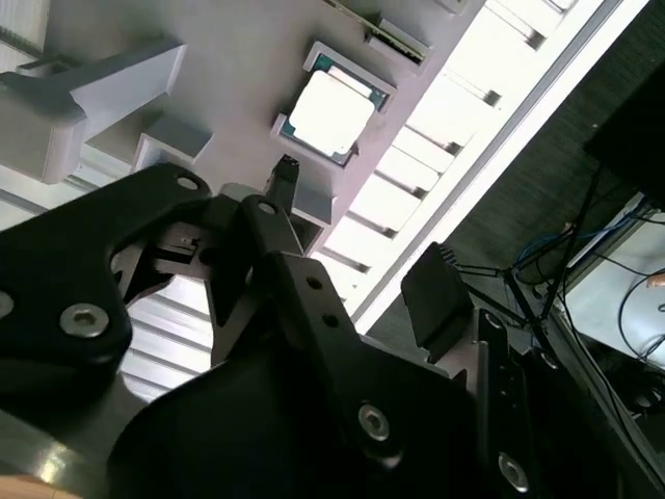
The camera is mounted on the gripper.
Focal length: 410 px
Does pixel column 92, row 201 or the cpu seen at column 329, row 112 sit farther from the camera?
the cpu seen at column 329, row 112
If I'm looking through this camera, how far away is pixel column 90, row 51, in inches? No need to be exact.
~10 in
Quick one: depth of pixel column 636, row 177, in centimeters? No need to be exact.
~98 cm
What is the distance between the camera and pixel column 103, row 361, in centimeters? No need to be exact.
~6 cm
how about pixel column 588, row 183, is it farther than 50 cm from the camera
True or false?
true
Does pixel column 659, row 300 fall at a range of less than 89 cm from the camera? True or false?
false
